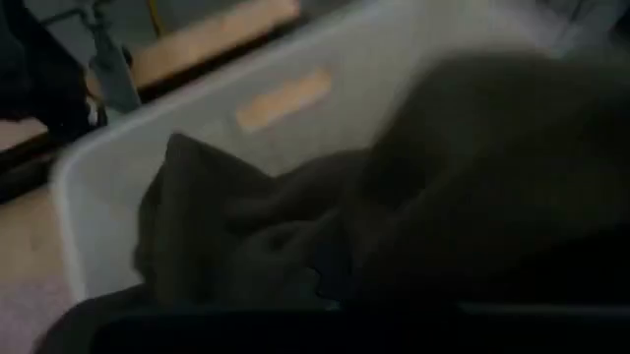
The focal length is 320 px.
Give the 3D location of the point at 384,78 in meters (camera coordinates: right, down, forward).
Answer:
(0.058, -0.087, 0.275)

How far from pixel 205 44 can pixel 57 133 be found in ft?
0.849

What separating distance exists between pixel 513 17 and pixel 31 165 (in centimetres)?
58.8

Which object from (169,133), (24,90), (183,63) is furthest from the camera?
(183,63)

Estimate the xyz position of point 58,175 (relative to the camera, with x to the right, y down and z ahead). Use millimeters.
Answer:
(-142, -1, 173)

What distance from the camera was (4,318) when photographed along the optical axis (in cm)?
37.2

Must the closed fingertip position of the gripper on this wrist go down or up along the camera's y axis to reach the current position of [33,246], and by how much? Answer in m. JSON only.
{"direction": "down", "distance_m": 0.070}

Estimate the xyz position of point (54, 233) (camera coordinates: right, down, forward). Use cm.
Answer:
(-34.6, 7.3, 41.5)

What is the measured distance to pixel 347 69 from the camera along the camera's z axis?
248 millimetres

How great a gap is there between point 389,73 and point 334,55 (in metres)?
0.066

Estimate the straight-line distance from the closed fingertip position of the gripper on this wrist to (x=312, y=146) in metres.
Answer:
0.198

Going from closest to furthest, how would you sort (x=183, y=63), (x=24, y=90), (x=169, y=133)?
(x=169, y=133), (x=24, y=90), (x=183, y=63)

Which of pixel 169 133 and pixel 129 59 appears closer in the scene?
pixel 169 133

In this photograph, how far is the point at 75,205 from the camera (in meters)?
0.168

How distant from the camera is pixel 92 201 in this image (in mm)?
180

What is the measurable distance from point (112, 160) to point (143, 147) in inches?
0.75

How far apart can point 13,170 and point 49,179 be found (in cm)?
4.3

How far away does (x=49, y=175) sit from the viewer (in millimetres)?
453

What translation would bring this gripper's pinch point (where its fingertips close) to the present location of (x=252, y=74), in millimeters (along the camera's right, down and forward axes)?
(-53, -87, 99)

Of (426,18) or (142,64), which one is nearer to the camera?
(426,18)

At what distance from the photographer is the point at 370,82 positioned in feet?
0.893

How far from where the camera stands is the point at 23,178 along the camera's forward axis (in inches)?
17.42

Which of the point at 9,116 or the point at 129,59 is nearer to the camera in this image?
the point at 9,116

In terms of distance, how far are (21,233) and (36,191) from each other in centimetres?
6.3

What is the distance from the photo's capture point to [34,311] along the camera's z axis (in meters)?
0.371

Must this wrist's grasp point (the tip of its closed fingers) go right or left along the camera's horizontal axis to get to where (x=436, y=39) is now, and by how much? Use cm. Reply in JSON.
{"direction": "right", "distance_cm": 8.2}

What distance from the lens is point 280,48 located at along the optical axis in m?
0.210
